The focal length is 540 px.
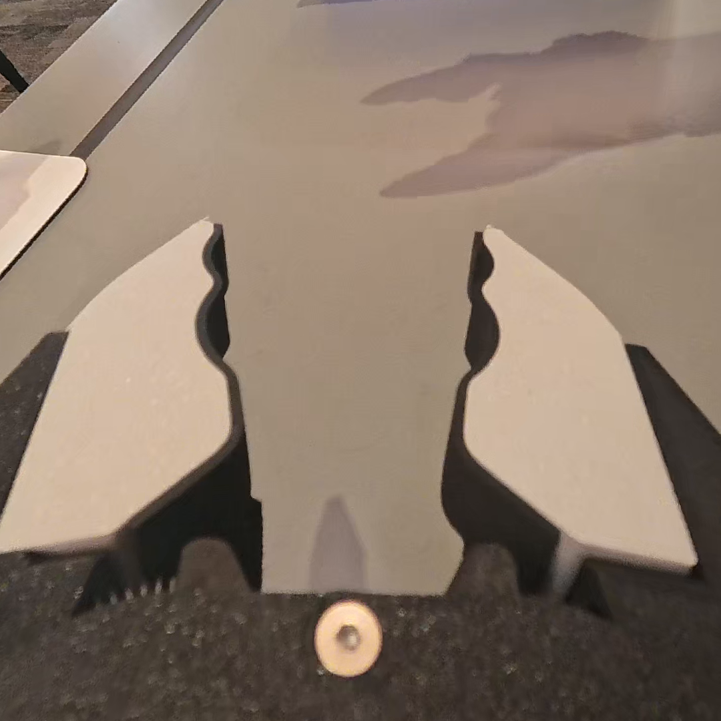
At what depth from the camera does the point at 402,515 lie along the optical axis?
0.219 m

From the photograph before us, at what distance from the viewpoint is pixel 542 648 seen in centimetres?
5.5

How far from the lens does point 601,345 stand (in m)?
0.091

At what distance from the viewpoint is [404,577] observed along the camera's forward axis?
0.209 m

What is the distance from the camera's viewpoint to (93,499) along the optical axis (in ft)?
0.223

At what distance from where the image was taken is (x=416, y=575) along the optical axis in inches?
8.19

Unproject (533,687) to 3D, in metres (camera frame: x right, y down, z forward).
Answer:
(0.015, 0.027, 0.053)

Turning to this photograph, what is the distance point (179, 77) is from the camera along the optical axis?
436 millimetres

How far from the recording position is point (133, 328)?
0.090m

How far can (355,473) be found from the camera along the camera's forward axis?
23.1 cm
